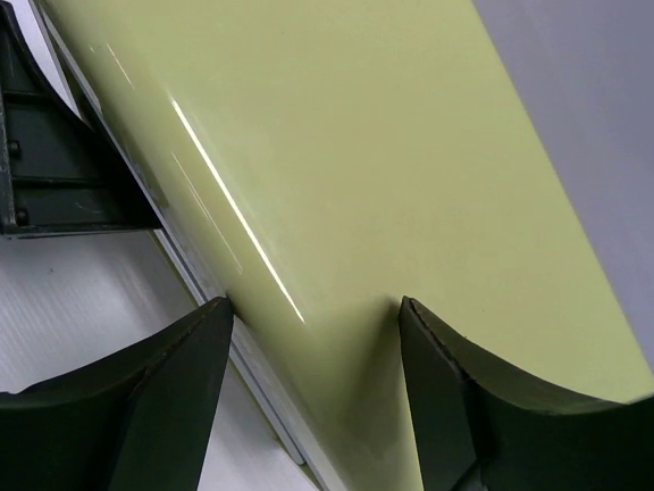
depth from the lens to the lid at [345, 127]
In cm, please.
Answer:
14.9 centimeters from the camera.
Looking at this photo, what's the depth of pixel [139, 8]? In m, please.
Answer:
0.131 meters from the camera.
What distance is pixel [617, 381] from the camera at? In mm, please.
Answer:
183 millimeters from the camera.
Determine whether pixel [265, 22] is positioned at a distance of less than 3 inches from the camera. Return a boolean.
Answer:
False
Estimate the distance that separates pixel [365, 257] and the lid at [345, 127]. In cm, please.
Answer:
Close to 4.3 centimeters.
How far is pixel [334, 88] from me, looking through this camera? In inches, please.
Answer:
5.9 inches from the camera.
